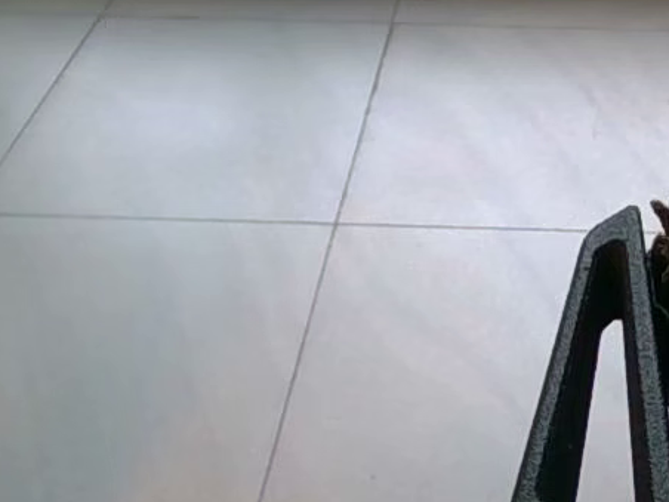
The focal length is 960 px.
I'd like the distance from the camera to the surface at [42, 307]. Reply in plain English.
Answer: I'd estimate 1.55 m.
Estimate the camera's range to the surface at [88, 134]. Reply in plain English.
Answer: Approximately 1.83 m.
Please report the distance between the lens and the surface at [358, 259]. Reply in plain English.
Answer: Looks like 1.52 m.
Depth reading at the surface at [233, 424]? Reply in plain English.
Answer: Approximately 1.34 m.
